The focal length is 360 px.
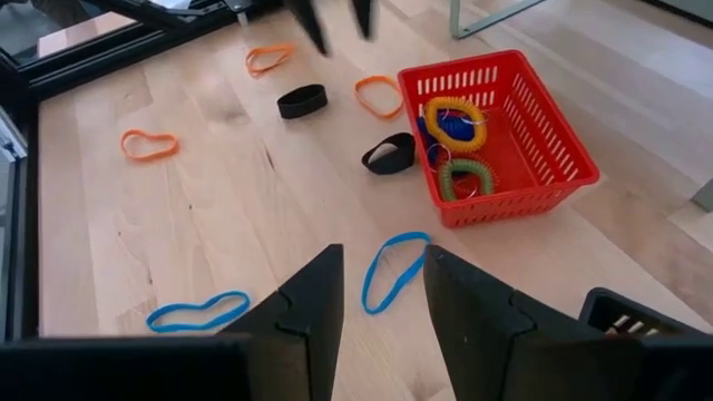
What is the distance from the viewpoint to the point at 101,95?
47.2 cm

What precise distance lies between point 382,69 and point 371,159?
0.15 meters

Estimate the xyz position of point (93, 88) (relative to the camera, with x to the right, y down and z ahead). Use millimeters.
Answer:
(-355, -149, 485)

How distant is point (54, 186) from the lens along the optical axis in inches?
15.31

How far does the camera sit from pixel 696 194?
0.913ft

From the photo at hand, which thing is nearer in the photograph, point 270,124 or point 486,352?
point 486,352

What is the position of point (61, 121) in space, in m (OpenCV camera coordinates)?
(-0.370, -0.096, 0.452)

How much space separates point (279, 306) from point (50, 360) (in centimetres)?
3.6

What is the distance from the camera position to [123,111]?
44.5 cm

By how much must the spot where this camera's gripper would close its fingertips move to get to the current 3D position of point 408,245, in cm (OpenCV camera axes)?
(3.2, 2.0, 18.3)

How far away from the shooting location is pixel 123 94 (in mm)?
467

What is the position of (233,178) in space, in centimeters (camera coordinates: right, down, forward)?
(-12.1, -1.9, 35.8)

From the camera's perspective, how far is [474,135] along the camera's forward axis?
313 mm

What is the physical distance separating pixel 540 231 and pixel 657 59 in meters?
0.26

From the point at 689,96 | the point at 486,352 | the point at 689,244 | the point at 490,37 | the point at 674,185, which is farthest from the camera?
the point at 490,37

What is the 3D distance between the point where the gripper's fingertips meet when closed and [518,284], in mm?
194

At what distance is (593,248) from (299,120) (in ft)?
0.97

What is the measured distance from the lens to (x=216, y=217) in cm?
33.3

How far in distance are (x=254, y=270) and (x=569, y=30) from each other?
438mm

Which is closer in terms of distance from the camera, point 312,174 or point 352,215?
point 352,215

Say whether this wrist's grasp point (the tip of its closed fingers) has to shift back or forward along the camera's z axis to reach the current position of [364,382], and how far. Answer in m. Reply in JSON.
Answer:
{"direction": "forward", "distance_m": 0.131}

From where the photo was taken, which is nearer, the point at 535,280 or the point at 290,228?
the point at 535,280

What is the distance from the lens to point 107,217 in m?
0.35

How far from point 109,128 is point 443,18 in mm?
438

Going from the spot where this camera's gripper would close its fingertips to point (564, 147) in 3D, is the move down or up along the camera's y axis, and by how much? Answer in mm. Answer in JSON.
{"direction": "up", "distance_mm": 57}

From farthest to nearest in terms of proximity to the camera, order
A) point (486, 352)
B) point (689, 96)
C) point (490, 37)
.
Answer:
point (490, 37), point (689, 96), point (486, 352)

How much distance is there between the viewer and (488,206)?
258mm
